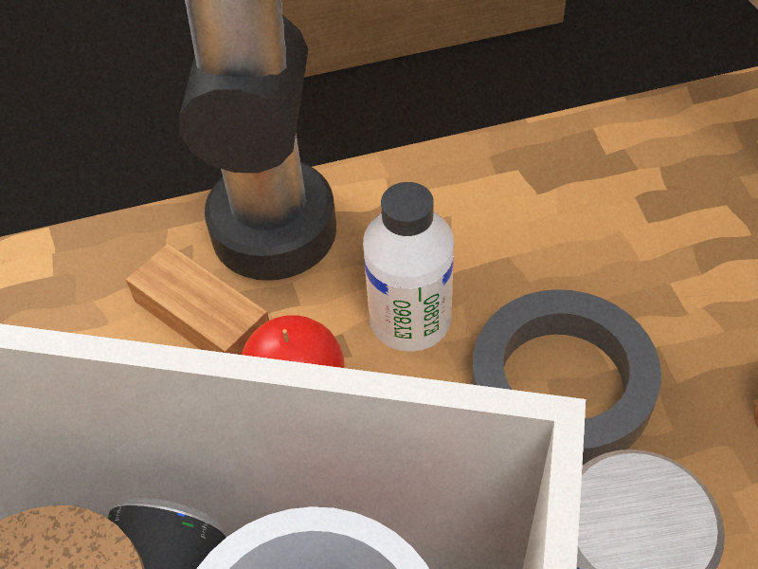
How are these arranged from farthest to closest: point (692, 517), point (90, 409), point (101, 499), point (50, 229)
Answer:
point (50, 229) > point (101, 499) > point (692, 517) > point (90, 409)

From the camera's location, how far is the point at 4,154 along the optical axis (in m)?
1.81

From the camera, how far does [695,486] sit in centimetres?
44.7

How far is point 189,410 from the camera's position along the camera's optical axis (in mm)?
391

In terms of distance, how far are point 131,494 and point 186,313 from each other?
16.8 cm

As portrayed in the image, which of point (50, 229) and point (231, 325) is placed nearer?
point (231, 325)

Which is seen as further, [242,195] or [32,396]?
[242,195]

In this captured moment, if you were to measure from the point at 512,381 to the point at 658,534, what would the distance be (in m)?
0.19

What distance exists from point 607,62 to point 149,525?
1673 millimetres

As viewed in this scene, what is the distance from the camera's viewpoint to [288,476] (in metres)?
0.43

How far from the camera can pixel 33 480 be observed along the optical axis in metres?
0.48

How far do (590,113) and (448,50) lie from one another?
1229 mm

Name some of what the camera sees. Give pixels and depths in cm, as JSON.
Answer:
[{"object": "block", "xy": [195, 302], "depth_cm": 62.5}]

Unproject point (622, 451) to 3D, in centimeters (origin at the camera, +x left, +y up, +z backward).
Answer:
(-11.6, -8.0, -46.1)

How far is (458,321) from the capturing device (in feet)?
2.10

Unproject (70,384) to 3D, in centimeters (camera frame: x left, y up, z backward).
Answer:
(12.5, -4.0, -39.1)

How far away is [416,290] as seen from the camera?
1.883 ft

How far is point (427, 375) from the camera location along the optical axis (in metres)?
0.62
